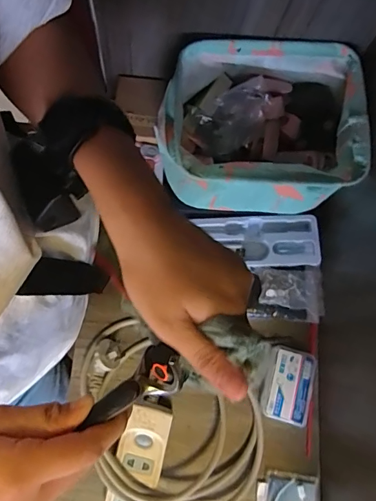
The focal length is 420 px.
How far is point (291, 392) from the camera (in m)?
0.476
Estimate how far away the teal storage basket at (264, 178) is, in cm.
47.7
